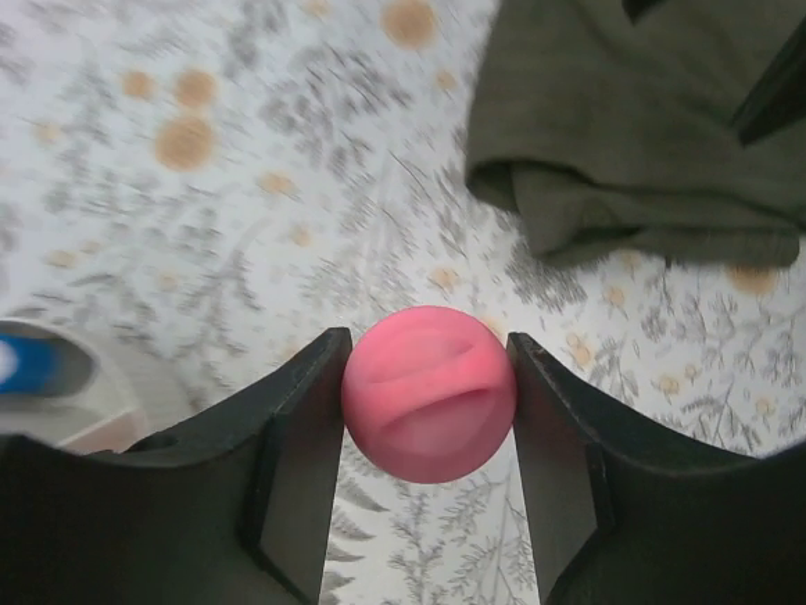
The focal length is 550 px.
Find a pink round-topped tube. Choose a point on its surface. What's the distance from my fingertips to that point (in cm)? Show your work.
Where the fingertips would meet: at (428, 343), depth: about 14.9 cm
Pink round-topped tube: at (430, 396), depth: about 12.0 cm
Forward = object depth - fingertip depth = 12.0 - 14.9 = -2.9 cm
Right of the fingertips: about 0.1 cm
Down from the fingertips: about 0.8 cm
Distance = sqrt(forward^2 + right^2 + down^2) = sqrt((-2.9)^2 + 0.1^2 + 0.8^2) = 3.0 cm
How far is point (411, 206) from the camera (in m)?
0.372
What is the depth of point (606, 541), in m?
0.065
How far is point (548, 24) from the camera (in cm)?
38.5
